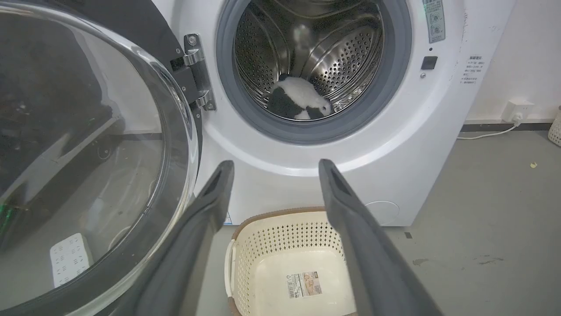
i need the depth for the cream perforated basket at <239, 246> about 502 mm
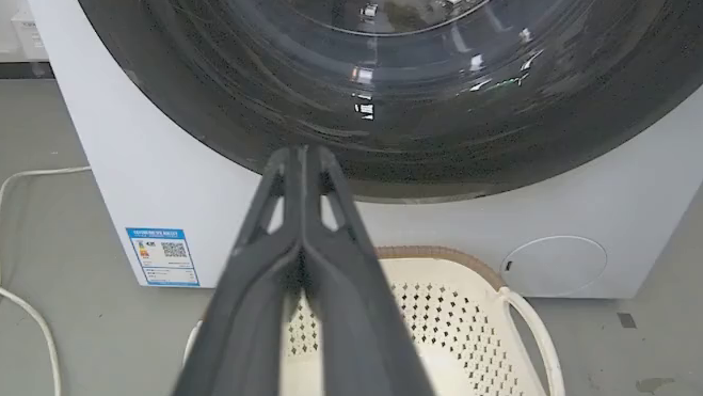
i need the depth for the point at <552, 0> about 410 mm
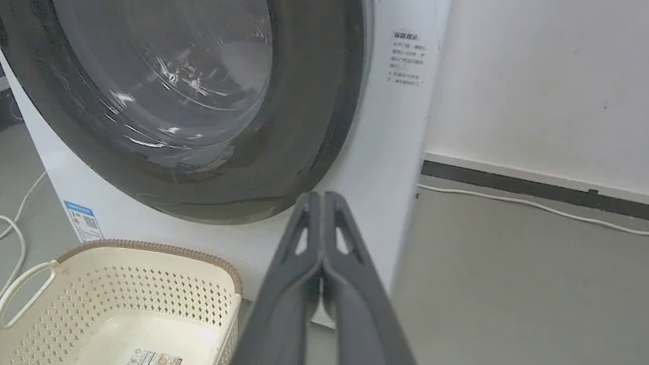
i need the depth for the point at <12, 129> about 1213 mm
